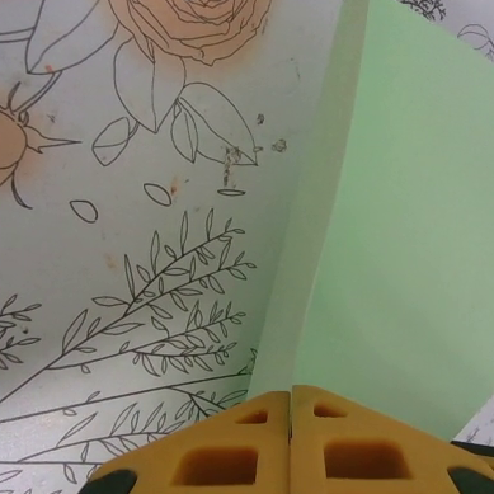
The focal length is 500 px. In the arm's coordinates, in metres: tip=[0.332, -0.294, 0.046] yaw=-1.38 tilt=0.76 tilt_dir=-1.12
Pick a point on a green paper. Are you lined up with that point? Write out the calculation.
Green paper: at (410, 315)
Where the gripper would land, going straight down: (188, 347)
Offset right in the image ≈ 0.058 m
Offset up in the image ≈ -0.003 m
Image right, in the arm's axes = (cos(yaw), sin(yaw)) = (cos(-1.38), sin(-1.38)) = (0.190, -0.982)
Image up, in the arm's axes = (-sin(yaw), cos(yaw)) = (0.982, 0.190)
Move = offset right * image right + offset up * image up = 0.058 * (0.190, -0.982) + (-0.003) * (0.982, 0.190) = (0.008, -0.058) m
Goal = tip + move = (0.332, -0.294) + (0.008, -0.058) = (0.340, -0.352) m
Distance to move = sqrt(0.008^2 + (-0.058)^2) = 0.059 m
Lined up (within 0.02 m)? 0.059 >= 0.02, so no
